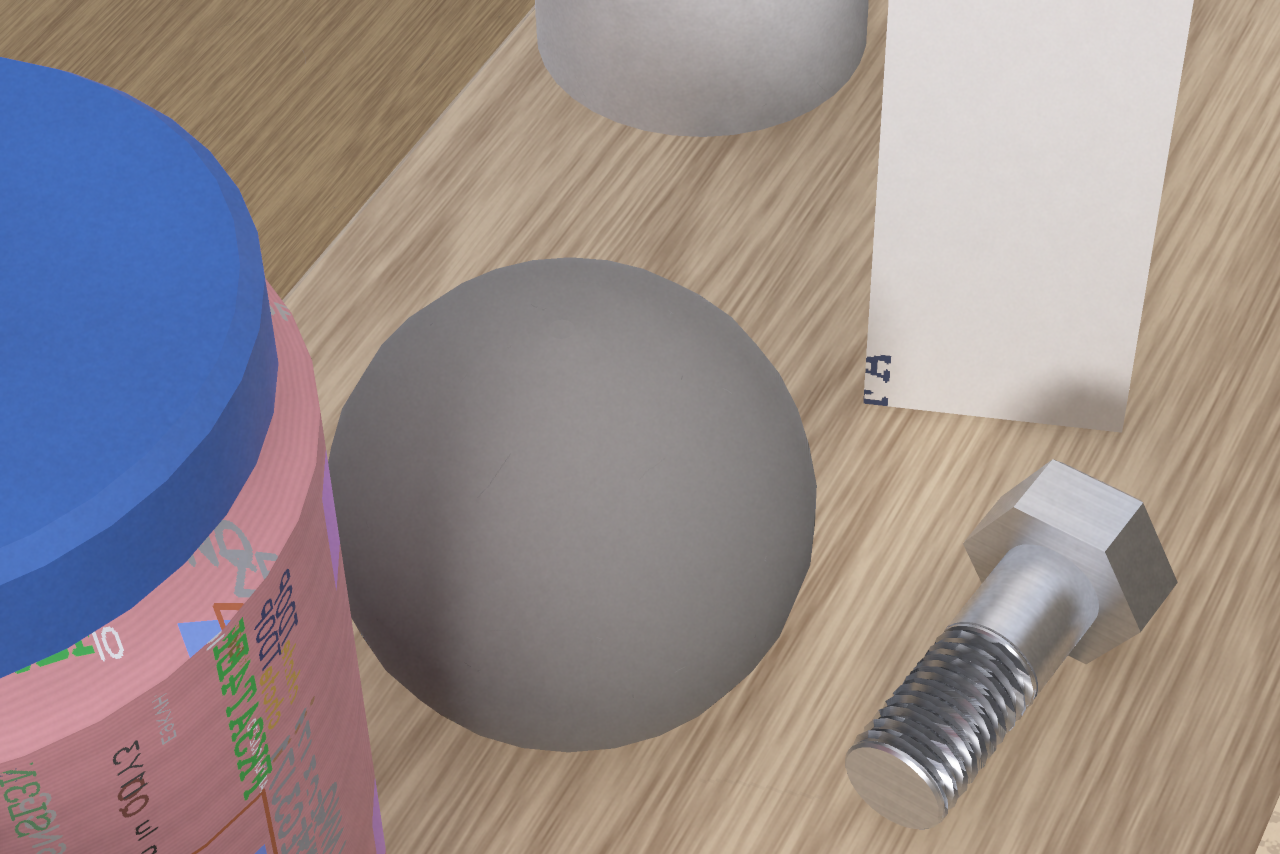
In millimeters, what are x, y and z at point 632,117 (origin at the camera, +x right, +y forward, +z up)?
(-1, 470, 54)

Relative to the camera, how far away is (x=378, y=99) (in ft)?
5.30

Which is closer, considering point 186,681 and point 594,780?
point 186,681

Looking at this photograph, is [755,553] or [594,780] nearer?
[755,553]

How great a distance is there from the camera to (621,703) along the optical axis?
0.35 metres

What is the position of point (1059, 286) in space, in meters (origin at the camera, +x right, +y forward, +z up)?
(0.062, 0.399, 0.021)

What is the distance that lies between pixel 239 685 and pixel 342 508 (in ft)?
0.34

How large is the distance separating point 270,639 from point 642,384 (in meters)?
0.10

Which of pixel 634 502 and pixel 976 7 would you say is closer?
pixel 634 502

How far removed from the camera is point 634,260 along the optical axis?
44.9 centimetres

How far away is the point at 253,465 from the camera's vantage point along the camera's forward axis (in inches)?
9.71

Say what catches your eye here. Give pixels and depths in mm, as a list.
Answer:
- ball (571, 504): 334 mm

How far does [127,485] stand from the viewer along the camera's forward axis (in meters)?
0.23

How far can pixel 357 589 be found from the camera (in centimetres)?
35.1

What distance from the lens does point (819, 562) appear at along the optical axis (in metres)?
0.40

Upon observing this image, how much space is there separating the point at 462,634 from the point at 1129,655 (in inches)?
4.15

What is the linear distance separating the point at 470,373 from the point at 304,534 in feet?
0.29

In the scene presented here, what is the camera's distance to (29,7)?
66.28 inches
